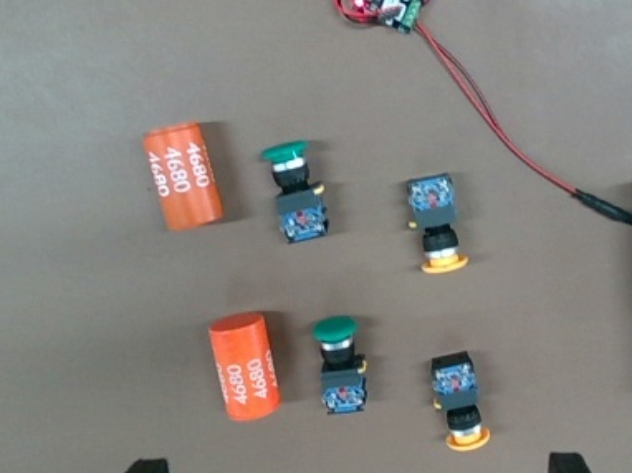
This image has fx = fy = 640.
The green cap at (330, 329) is placed, relative to the orange cylinder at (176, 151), to the right in this shot.
best vertical move in the frame to get away from the orange cylinder: down
Toward the orange cylinder, the green cap at (330, 329) must move in the image in this vertical direction: up.
